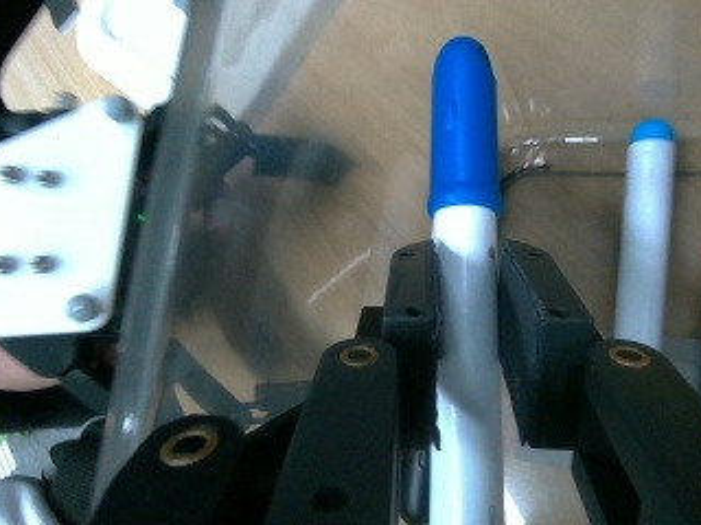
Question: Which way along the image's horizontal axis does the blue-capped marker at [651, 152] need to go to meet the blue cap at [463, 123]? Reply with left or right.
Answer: Left

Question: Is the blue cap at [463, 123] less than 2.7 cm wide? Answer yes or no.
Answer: Yes

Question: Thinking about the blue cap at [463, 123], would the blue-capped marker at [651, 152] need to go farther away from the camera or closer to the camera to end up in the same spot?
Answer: Closer

